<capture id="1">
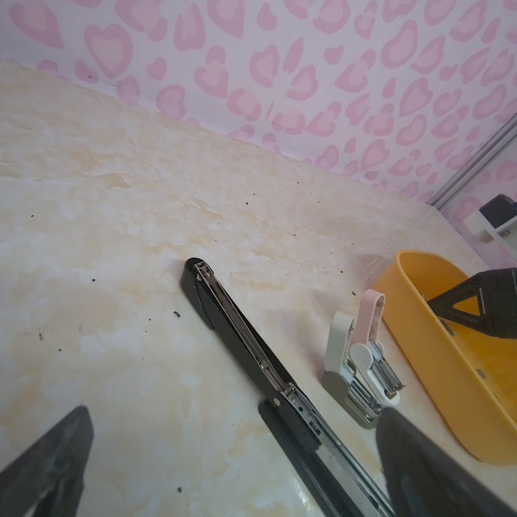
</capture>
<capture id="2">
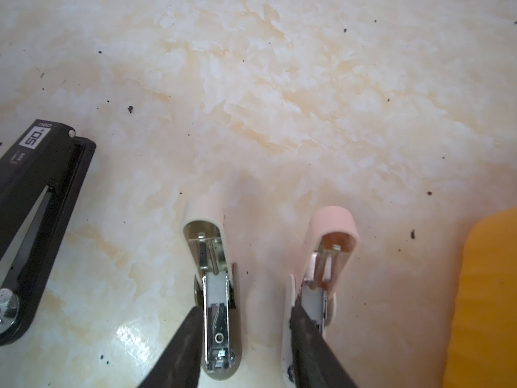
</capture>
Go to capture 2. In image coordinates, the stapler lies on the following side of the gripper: left.
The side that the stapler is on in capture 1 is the right.
